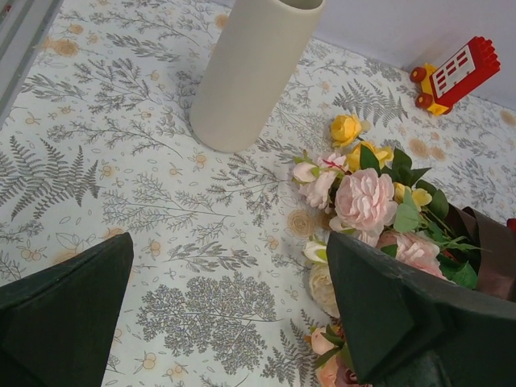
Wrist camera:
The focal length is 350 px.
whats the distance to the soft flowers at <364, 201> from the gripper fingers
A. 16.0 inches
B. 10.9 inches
B.
